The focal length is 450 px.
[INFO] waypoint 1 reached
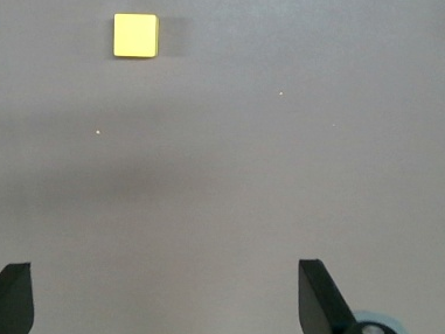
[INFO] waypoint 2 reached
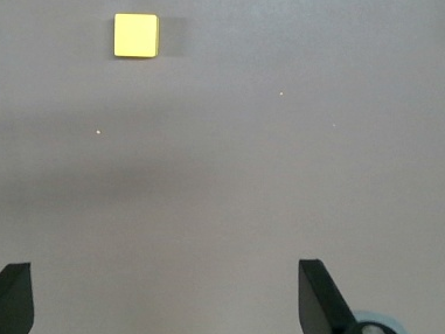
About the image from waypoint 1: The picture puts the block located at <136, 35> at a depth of 0.54 m.
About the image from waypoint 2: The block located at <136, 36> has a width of 0.06 m.
